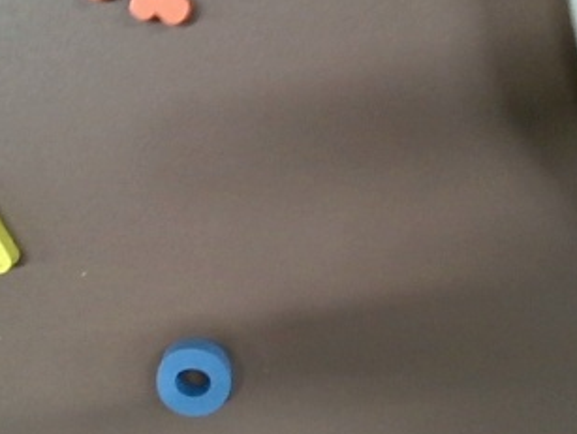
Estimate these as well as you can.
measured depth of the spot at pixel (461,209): 9.2 inches
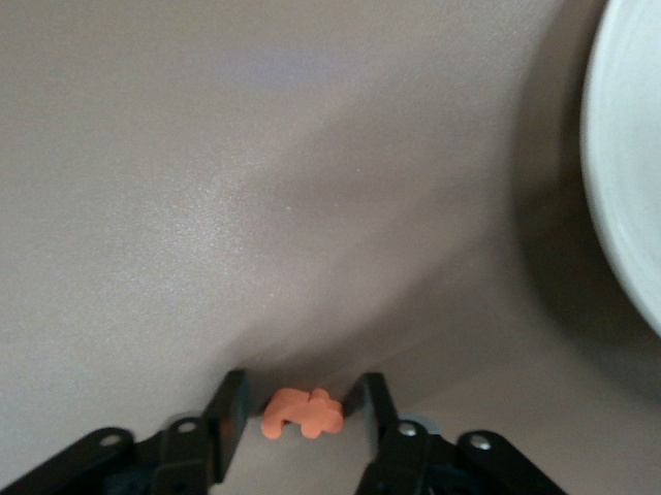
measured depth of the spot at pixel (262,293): 6.0 inches
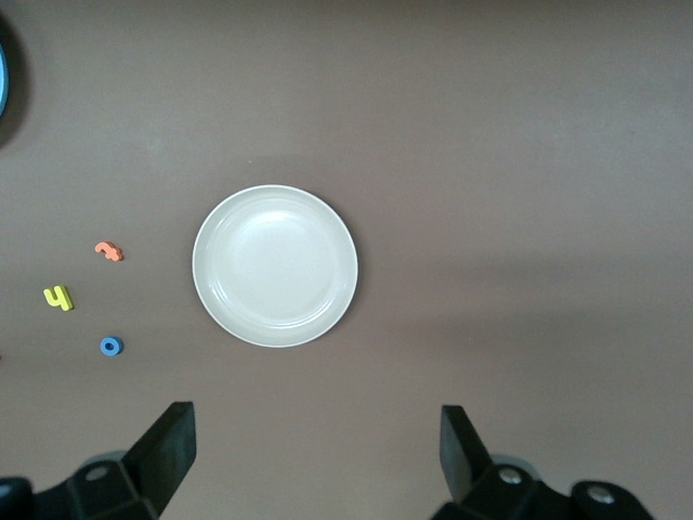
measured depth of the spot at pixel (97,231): 20.6 inches
